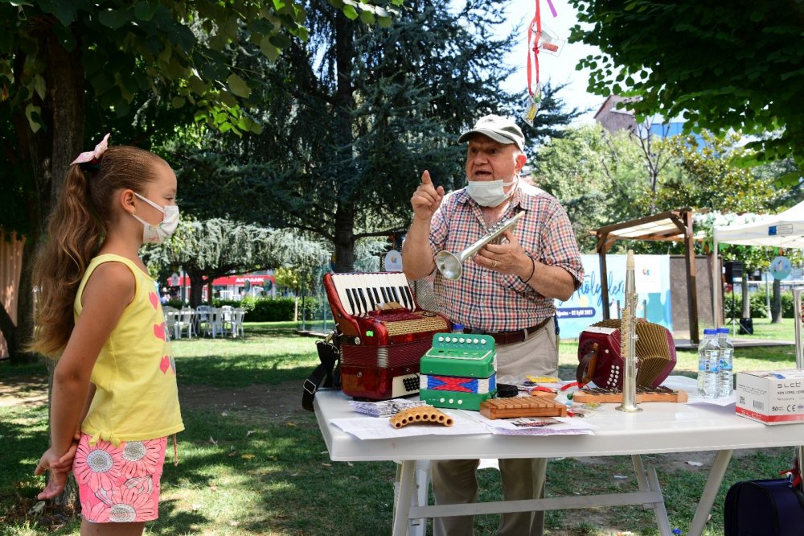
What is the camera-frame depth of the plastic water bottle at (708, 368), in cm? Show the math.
Opposite edges: (709, 328), (707, 398)
True span across the view: about 26.5 cm
Apparent span = sqrt((709 - 707)^2 + (398 - 328)^2) = 70 px
Focal length: about 640 px
Distance from the camera = focal length * true span / apparent span = 640 * 26.5 / 70 = 242.3 cm
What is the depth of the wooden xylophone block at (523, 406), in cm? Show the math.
Opposite edges: (479, 408), (566, 405)
True span across the view: about 26.9 cm
Apparent span = sqrt((566 - 479)^2 + (408 - 405)^2) = 87 px
Distance from the camera = focal length * true span / apparent span = 640 * 26.9 / 87 = 197.9 cm
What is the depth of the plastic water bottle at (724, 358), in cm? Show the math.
Opposite edges: (724, 327), (727, 397)
True span across the view: about 26.2 cm
Apparent span = sqrt((727 - 724)^2 + (397 - 327)^2) = 70 px
Distance from the camera = focal length * true span / apparent span = 640 * 26.2 / 70 = 239.5 cm
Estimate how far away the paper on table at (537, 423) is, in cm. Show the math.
Opposite edges: (480, 422), (591, 426)
True span across the view: about 32.2 cm
Apparent span = sqrt((591 - 480)^2 + (426 - 422)^2) = 111 px
Distance from the camera = focal length * true span / apparent span = 640 * 32.2 / 111 = 185.7 cm
